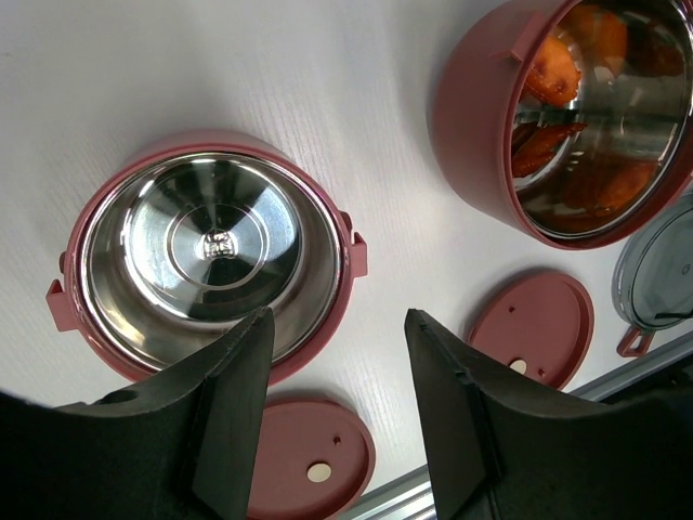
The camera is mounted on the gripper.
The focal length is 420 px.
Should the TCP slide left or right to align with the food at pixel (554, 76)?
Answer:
Right
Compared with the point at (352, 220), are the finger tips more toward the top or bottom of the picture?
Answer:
Bottom
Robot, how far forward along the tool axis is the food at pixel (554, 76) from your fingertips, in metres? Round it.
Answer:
Approx. 0.19m
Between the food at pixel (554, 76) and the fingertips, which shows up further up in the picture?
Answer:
The food at pixel (554, 76)
